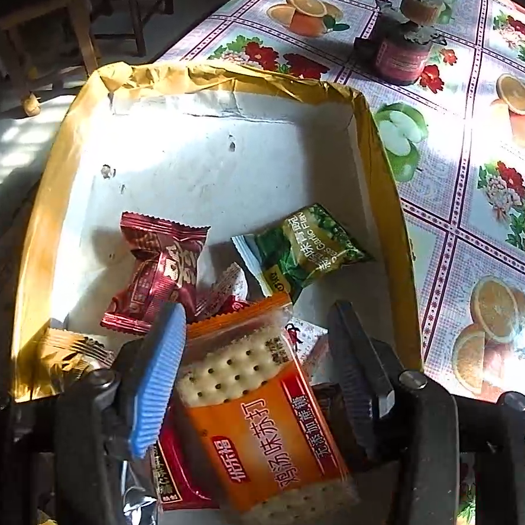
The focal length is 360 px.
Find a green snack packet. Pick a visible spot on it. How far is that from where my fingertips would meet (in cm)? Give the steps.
Where the fingertips would meet: at (253, 313), depth ~ 13.1 cm
Green snack packet: at (309, 243), depth ~ 19.7 cm
Ahead = object depth - fingertip depth = 19.7 - 13.1 = 6.6 cm
Right of the fingertips ~ 3.0 cm
Down from the fingertips ~ -2.1 cm
Distance = sqrt(ahead**2 + right**2 + down**2) = sqrt(6.6**2 + 3.0**2 + (-2.1)**2) = 7.5 cm
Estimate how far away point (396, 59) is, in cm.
27.5
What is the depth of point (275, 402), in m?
0.14
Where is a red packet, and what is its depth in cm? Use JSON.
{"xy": [168, 249], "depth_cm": 17.5}
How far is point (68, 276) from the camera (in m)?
0.18
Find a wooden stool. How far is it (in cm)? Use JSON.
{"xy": [29, 1], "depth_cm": 91.2}
